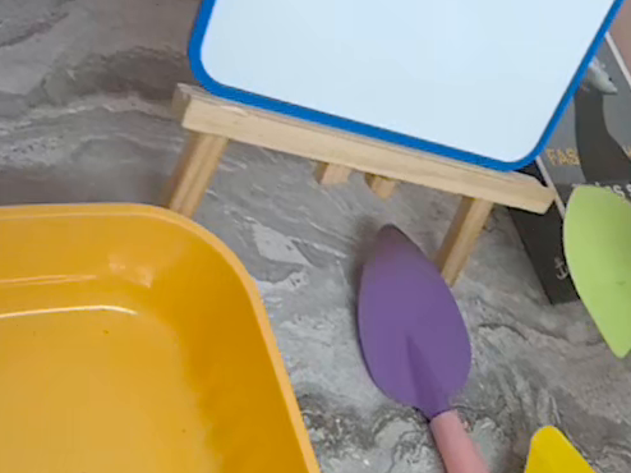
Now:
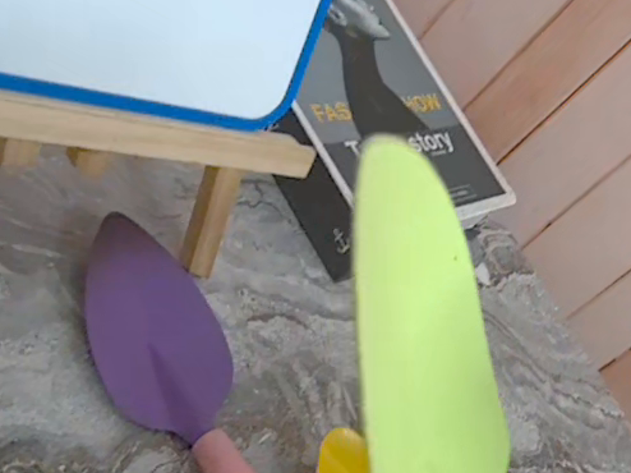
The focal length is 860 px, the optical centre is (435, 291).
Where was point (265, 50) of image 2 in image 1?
[525, 108]
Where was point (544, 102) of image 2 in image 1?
out of view
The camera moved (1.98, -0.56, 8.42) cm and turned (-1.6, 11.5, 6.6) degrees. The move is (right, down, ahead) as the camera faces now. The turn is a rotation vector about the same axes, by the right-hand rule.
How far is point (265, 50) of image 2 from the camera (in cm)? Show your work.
Same point in image 1: (525, 108)
Lens distortion: small, but non-square pixels can throw off triangulation
Estimated depth: about 39.0 cm
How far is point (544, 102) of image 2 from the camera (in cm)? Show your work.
Same point in image 1: out of view, so can't triangulate
Estimated depth: about 71.6 cm
